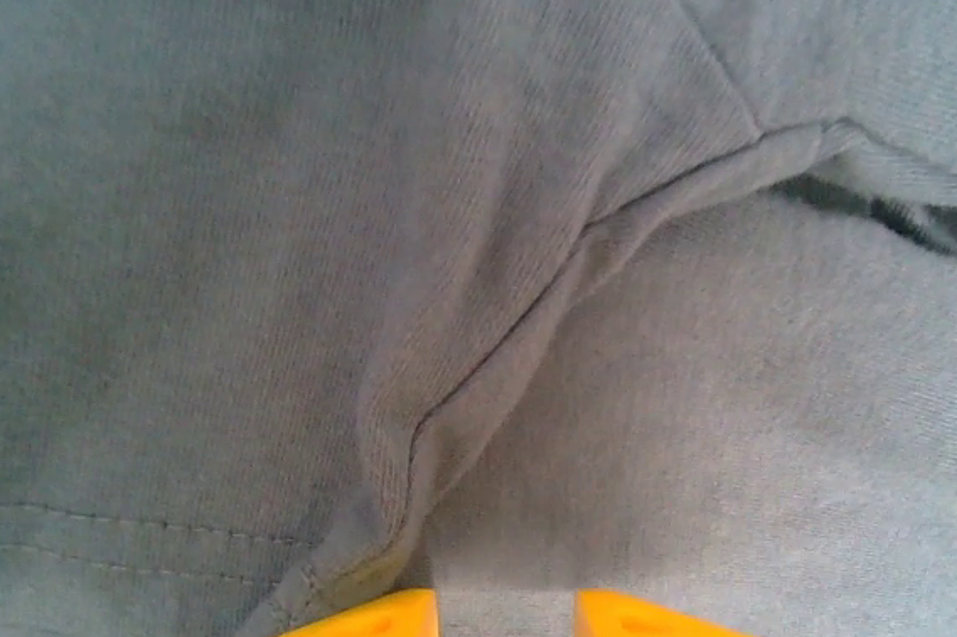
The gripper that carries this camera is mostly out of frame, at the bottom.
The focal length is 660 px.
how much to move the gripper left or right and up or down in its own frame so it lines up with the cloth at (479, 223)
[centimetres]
0.3 centimeters left and 5.4 centimeters up
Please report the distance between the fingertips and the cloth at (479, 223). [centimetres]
5.5 centimeters
